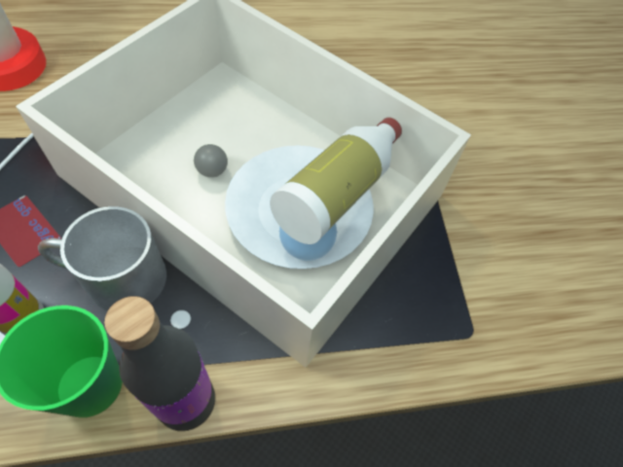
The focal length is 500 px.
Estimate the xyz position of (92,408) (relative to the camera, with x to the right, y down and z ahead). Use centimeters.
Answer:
(-20.3, 16.3, 47.9)

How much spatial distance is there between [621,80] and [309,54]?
557mm

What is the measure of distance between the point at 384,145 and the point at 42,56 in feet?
1.720

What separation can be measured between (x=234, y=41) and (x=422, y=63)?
0.305 metres

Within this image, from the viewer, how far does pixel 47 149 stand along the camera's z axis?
1.962ft

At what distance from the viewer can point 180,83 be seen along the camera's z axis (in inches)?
28.67

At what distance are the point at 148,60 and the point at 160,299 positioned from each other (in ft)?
1.007

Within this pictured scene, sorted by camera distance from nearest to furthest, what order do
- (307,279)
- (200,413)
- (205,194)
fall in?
1. (200,413)
2. (307,279)
3. (205,194)

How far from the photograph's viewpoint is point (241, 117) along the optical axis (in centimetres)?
72.2

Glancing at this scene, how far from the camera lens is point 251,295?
0.488 m

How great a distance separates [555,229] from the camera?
66.1 centimetres

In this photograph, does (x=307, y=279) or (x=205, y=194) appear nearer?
(x=307, y=279)

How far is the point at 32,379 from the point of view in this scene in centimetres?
47.7

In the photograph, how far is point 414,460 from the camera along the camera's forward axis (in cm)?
129.1

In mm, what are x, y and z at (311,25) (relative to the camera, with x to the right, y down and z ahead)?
(2, -347, 842)

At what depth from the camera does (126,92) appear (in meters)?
0.655

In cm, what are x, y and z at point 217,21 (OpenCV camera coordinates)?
(-13.1, -29.8, 71.6)

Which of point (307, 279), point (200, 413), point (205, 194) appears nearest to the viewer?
point (200, 413)

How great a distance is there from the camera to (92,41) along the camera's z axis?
788 mm

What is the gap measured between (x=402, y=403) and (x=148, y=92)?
0.510 meters

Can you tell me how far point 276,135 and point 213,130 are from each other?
8.7 cm
